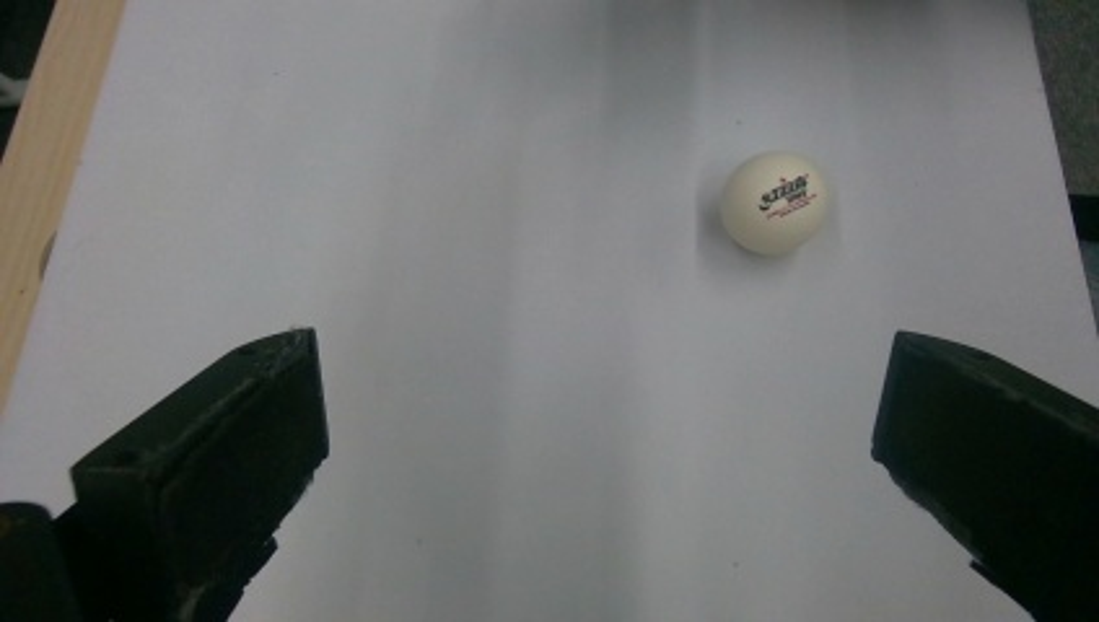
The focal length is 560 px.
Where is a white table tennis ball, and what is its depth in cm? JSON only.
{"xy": [776, 198], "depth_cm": 20.2}
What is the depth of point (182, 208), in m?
0.31
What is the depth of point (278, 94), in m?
0.32
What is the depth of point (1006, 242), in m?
0.22
